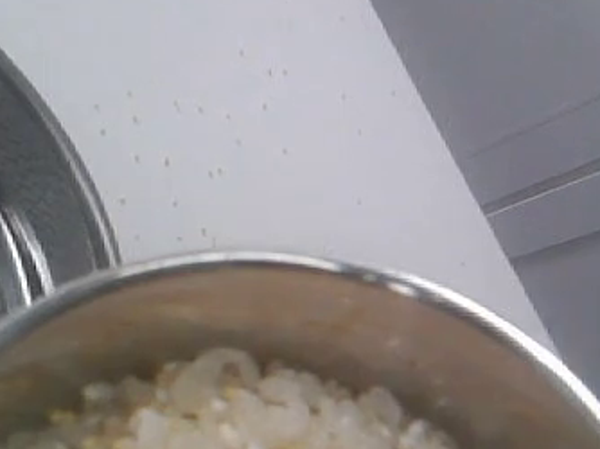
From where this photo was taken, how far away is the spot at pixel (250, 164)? 35.9 centimetres
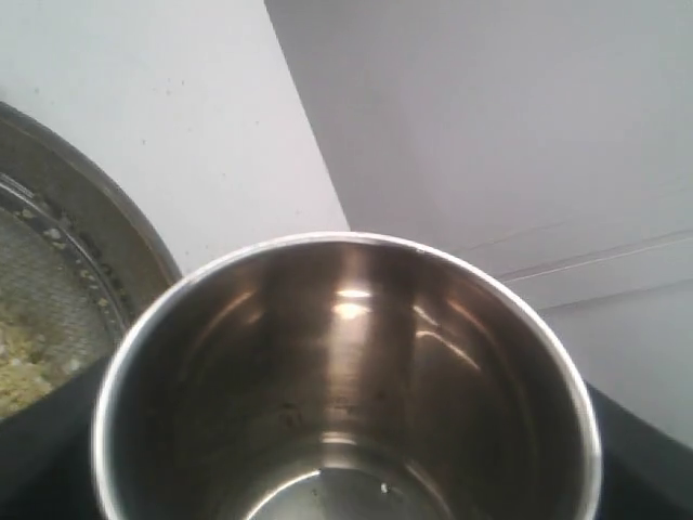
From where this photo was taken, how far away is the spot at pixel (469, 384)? 9.8 centimetres
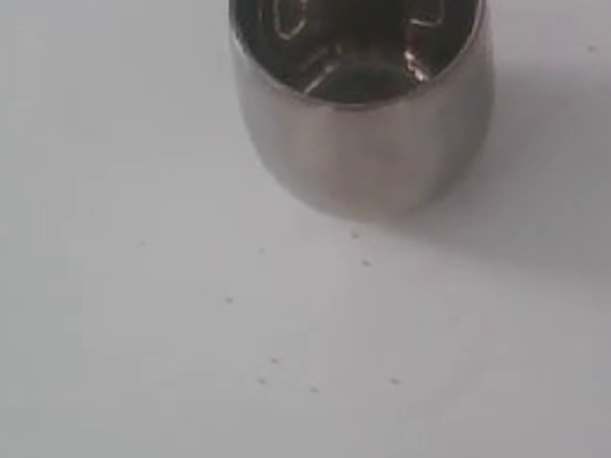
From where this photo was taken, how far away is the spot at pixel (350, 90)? 37.1 centimetres
